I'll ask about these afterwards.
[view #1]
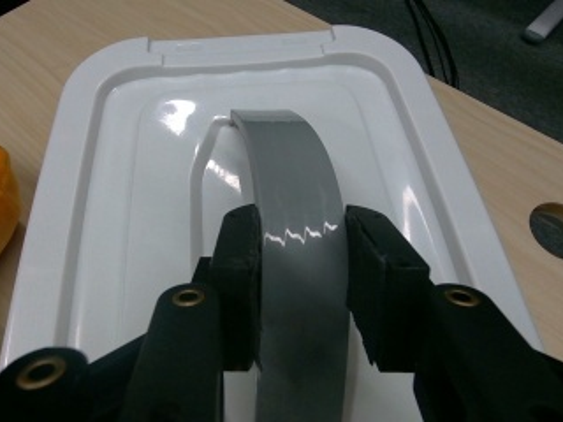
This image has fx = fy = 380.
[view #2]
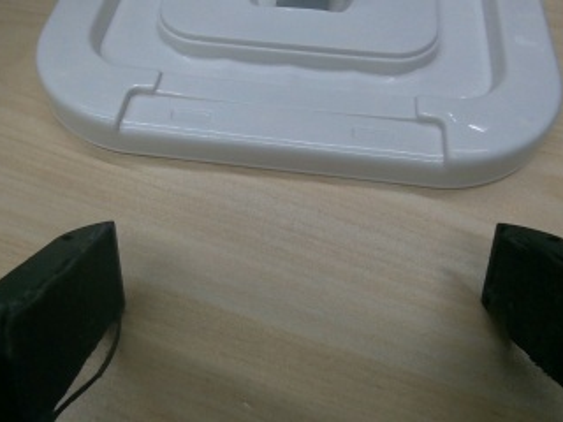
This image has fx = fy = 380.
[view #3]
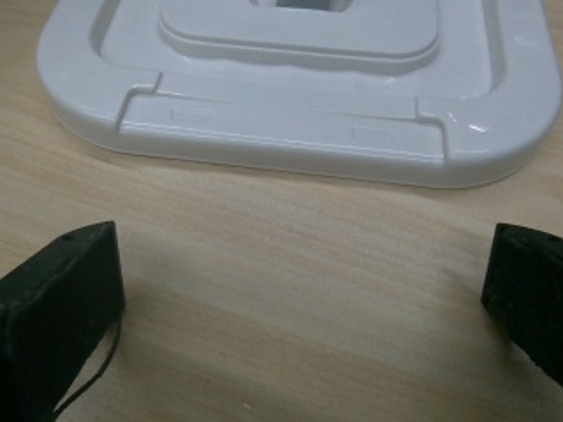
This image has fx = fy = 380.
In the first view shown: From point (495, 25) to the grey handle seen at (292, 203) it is 1686 mm.
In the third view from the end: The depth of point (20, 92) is 341 mm.
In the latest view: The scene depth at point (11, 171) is 115 mm.
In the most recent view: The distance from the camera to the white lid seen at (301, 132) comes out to 111 mm.
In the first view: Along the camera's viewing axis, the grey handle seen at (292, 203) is 103 mm out.
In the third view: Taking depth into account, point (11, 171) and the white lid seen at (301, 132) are 91 mm apart.
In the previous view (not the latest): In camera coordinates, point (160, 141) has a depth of 114 mm.
